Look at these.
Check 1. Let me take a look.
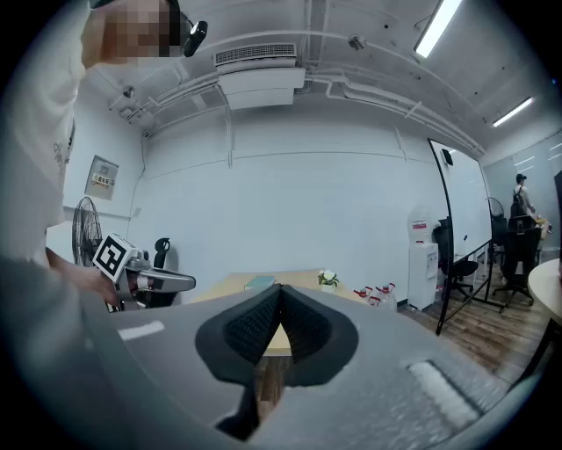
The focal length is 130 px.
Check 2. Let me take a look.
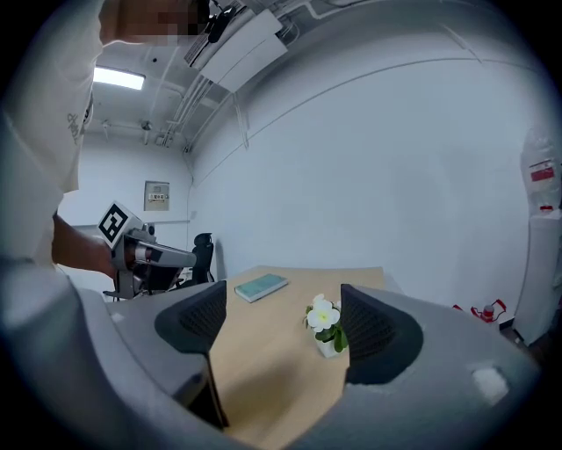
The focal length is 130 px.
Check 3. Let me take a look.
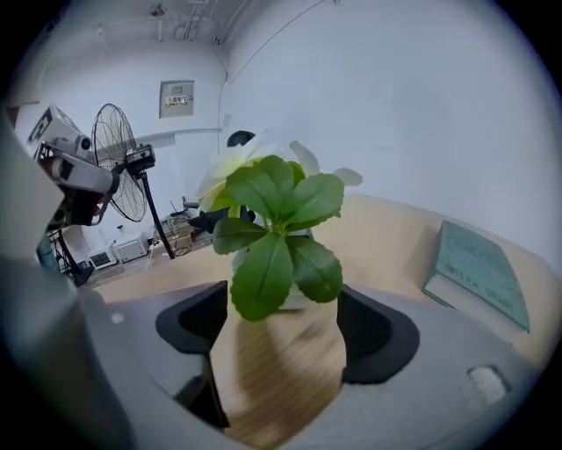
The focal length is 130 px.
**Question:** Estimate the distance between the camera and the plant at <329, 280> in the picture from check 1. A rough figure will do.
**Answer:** 0.7 metres

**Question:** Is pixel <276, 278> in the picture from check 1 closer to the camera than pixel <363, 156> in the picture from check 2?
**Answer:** nope

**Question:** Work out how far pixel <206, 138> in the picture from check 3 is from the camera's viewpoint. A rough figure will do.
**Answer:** 1.4 metres

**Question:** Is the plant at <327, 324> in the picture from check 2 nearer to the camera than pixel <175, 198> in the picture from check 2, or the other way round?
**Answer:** the plant at <327, 324> in the picture from check 2

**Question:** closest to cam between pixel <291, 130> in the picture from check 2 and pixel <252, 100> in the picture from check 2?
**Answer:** pixel <291, 130> in the picture from check 2

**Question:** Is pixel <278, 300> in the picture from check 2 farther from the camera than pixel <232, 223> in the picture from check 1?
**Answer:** nope

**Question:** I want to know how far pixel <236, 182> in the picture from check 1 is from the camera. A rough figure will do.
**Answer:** 1.5 metres

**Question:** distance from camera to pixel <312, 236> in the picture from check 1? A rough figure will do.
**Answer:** 1.4 metres

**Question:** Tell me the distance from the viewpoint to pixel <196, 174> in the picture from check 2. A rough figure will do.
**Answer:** 2.2 metres

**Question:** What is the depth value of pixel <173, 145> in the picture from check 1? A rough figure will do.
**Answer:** 1.6 metres

